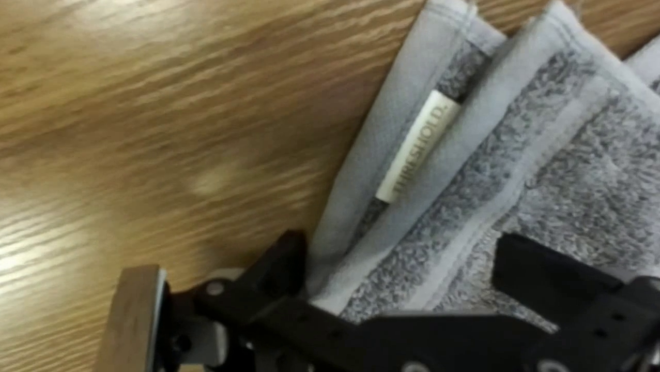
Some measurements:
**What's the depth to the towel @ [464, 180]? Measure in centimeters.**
Around 13.4 centimeters

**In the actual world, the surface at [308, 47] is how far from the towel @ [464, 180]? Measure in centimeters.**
Around 7.0 centimeters

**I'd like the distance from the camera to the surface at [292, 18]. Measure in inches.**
Around 4.5 inches

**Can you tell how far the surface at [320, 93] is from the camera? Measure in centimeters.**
Around 12.4 centimeters

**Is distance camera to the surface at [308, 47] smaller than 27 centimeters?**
Yes

